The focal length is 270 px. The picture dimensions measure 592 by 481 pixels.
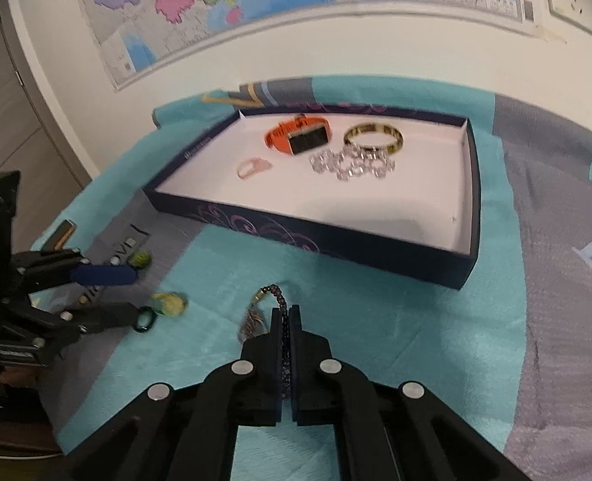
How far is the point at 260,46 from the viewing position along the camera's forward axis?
339 millimetres

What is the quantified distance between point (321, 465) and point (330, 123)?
0.312 meters

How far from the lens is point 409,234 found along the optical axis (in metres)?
0.169

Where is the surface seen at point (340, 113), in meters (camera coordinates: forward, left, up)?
(0.279, -0.052, 0.146)

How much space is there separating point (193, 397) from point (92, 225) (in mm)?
349

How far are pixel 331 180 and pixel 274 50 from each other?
0.905ft

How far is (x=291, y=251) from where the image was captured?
0.183 m

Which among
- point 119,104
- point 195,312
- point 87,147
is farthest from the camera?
point 87,147

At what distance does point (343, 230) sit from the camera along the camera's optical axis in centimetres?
14.7

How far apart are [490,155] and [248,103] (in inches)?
14.95

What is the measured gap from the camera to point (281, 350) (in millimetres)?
88

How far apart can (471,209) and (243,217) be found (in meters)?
0.161

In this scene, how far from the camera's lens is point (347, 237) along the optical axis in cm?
14.9

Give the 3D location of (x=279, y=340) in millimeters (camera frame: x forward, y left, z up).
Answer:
(92, 6, -36)

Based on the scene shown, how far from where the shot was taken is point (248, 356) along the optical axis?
0.278 feet

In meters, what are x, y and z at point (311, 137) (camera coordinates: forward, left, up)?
(0.258, -0.017, 0.106)

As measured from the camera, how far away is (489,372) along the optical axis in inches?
3.82

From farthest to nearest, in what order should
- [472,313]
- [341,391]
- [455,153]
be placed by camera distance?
[455,153] > [472,313] > [341,391]

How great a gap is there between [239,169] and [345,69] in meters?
0.216

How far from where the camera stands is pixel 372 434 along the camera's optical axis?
0.050 metres

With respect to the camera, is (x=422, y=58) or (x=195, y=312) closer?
(x=195, y=312)

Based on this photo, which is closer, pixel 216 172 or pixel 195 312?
pixel 195 312
